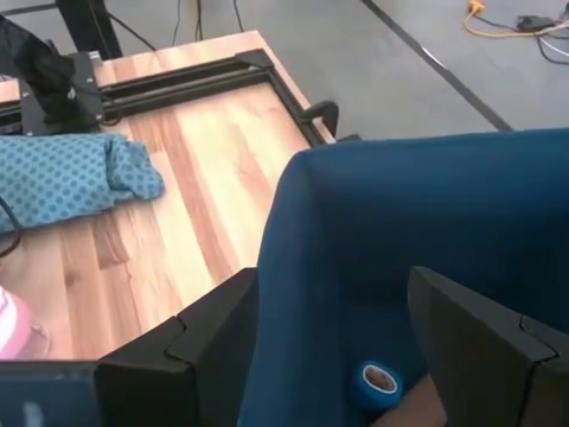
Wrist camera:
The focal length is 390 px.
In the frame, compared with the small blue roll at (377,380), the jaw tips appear higher.
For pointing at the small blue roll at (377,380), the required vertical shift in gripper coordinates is down.
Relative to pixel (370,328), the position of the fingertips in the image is higher.
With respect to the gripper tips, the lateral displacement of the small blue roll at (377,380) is 7.0 cm to the right.
